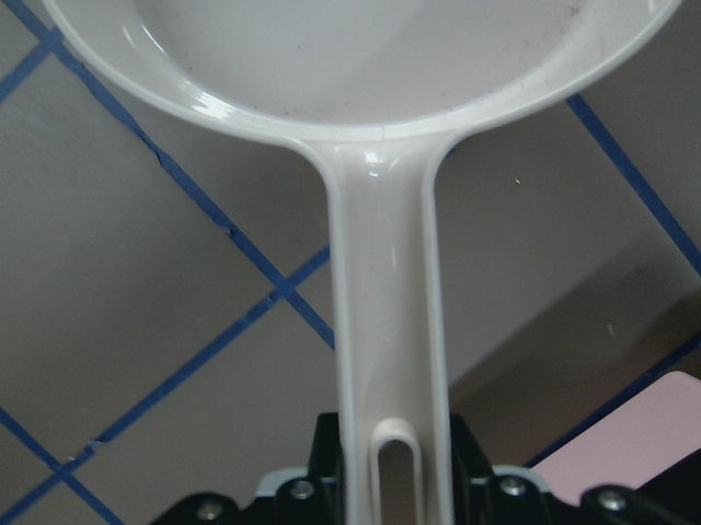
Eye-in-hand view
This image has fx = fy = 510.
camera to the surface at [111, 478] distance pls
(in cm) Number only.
40.2

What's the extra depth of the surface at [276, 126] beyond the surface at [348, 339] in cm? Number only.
4.2

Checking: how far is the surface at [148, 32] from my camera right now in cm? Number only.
19.7

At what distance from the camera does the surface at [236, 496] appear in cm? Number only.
40.6

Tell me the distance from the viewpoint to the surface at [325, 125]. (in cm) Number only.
19.5

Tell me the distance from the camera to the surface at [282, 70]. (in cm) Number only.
20.2

